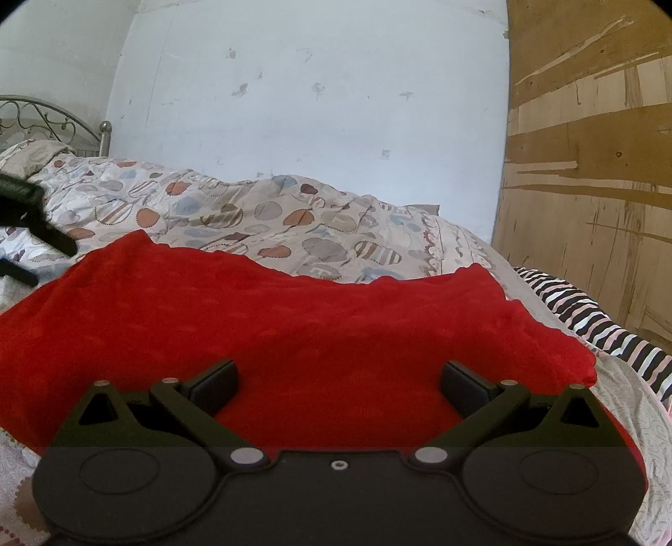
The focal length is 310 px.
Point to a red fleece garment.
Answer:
[293, 327]

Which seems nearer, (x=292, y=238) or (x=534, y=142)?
(x=292, y=238)

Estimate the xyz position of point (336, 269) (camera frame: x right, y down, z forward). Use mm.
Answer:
(-5, -28, 425)

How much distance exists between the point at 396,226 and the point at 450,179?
0.983 m

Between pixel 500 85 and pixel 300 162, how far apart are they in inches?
45.30

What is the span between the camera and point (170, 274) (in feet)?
0.771

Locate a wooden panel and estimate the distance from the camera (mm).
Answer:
(587, 190), 724 mm

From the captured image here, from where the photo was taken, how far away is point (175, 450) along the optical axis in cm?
5.2

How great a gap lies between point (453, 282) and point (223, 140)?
1.564 metres

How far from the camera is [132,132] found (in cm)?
140.6

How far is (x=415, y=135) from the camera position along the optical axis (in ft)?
4.495

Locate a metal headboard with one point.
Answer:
[42, 122]

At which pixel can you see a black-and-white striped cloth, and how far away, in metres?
(587,311), 0.447 metres

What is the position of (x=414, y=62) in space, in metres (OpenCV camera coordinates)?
(0.375, -1.157, 1.259)

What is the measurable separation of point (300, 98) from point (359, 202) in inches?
40.17

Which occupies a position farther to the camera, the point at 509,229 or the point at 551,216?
the point at 509,229

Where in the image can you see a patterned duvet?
[252,218]

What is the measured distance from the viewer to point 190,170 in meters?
0.703

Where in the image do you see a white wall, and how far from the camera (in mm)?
(314,105), 1357 mm

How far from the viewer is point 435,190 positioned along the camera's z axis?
4.717ft

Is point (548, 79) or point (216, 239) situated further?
point (548, 79)

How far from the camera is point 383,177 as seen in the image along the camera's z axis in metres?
1.439

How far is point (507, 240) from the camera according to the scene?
1292mm
